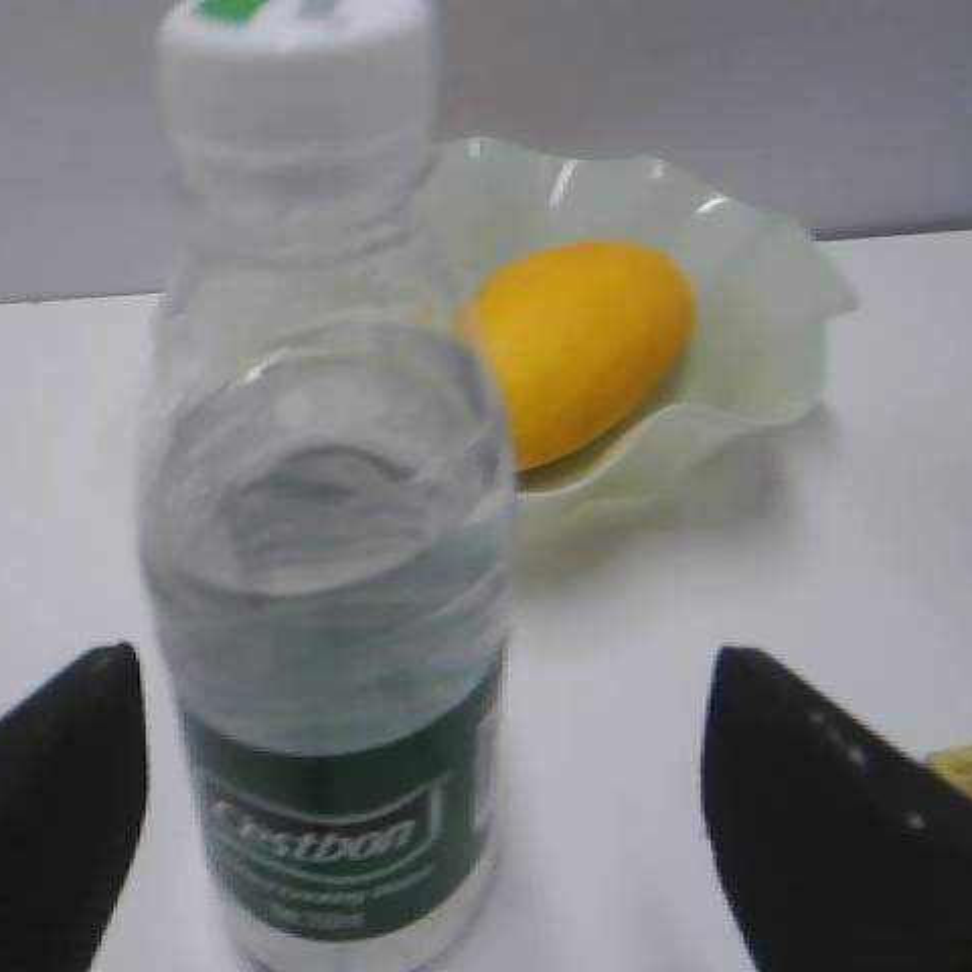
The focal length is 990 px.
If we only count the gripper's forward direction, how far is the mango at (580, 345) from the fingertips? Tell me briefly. The mango at (580, 345): 230mm.
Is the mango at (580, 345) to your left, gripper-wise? Nope
